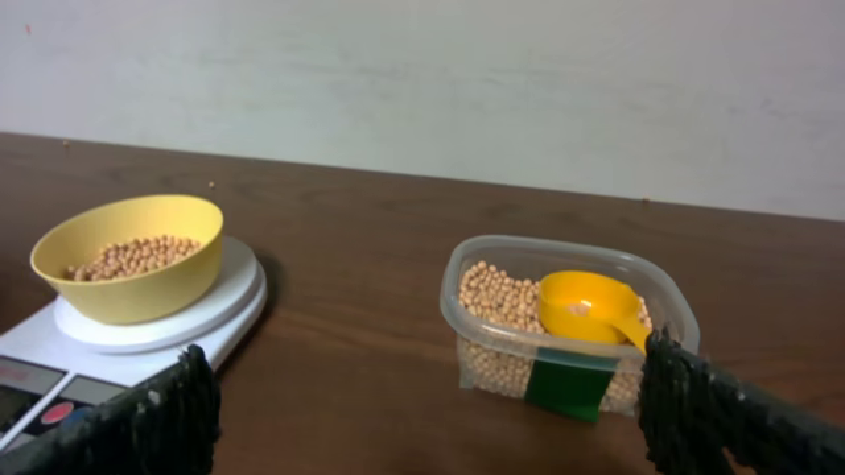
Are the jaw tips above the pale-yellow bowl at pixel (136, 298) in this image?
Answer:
No.
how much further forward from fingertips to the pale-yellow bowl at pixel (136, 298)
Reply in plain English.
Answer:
Looking down the gripper's axis, the fingertips are behind the pale-yellow bowl by 15.6 cm.
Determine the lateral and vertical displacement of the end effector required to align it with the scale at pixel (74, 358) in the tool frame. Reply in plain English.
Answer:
Aligning the claw with the scale at pixel (74, 358) in the gripper's own frame takes 23.4 cm to the left and 12.4 cm down.
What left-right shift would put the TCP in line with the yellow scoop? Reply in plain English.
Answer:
The arm's lateral step to align the jaws with the yellow scoop is 11.7 cm to the right.
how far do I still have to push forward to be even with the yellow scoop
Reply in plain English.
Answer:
The yellow scoop lies ahead of the gripper tips, along the gripper axis, by 18.0 cm.
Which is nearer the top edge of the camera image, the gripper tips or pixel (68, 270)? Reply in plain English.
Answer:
Pixel (68, 270) is closer to the top edge than the gripper tips.
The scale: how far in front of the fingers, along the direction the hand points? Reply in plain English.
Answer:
The approach depth from the fingertips to the scale is about 15.4 cm.
